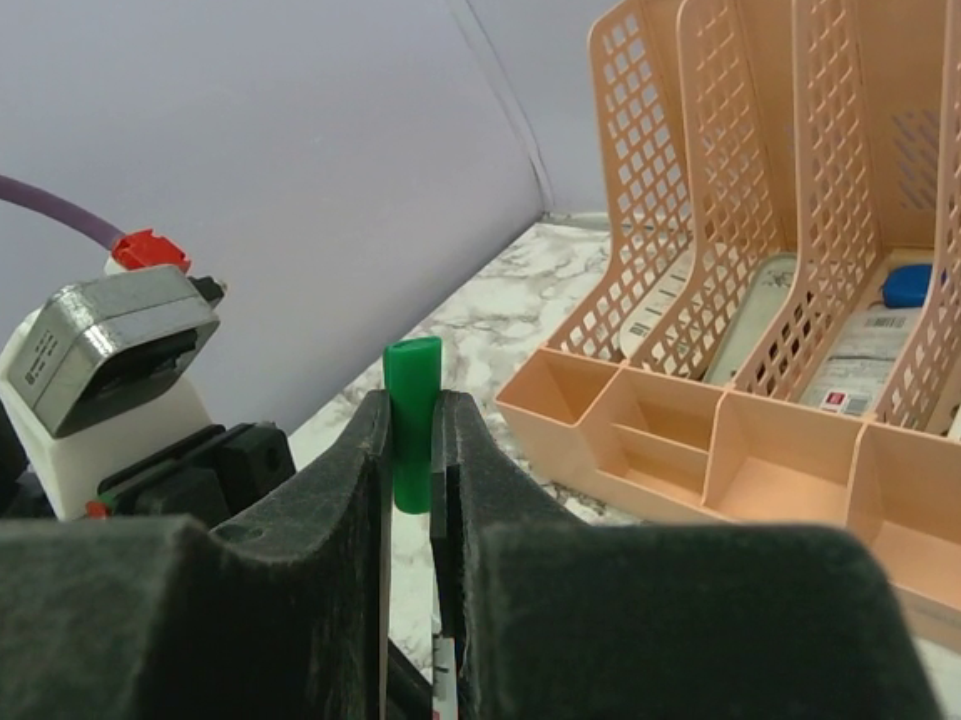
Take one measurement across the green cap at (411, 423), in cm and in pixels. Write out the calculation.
Real size: about 4.0 cm
Opposite edges: (411, 339), (411, 513)
Size in the image = 513 - 339 = 174 px
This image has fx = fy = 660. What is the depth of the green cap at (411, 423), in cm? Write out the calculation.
Distance = focal length * real size / size in the image = 660 * 4.0 / 174 = 15.2 cm
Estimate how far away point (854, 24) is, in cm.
44.8
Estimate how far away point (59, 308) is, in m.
0.16
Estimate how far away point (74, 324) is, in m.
0.16
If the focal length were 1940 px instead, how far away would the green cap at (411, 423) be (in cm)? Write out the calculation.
Distance = focal length * real size / size in the image = 1940 * 4.0 / 174 = 44.6 cm
